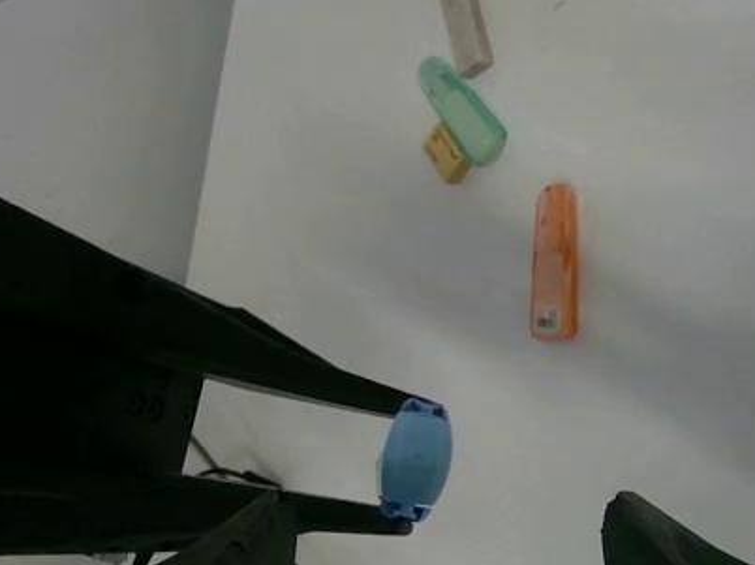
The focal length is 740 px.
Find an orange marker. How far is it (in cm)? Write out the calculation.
Location: (556, 254)
Opposite edges: (554, 184), (554, 340)
Size in the image = 340 - 184 = 156 px
Physical size ≈ 8.4 cm
Depth = focal length * physical size / size in the image = 740 * 8.4 / 156 = 39.8 cm
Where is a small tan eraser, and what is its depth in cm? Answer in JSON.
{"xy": [461, 0], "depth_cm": 43.2}
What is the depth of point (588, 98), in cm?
38.7
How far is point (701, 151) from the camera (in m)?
0.347
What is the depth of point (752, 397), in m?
0.340
